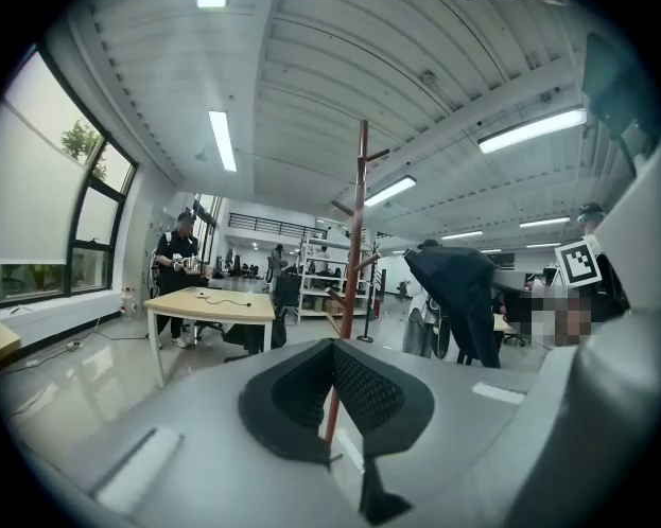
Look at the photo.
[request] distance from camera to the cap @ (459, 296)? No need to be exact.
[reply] 24 cm
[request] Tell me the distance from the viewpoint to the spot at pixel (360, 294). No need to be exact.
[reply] 415 cm
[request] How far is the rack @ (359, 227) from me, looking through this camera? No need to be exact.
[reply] 47 cm
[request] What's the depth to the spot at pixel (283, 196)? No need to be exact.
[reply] 365 cm
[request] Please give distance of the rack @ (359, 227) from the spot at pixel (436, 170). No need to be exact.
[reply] 258 cm
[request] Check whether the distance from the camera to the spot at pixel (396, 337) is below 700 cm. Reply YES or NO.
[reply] YES
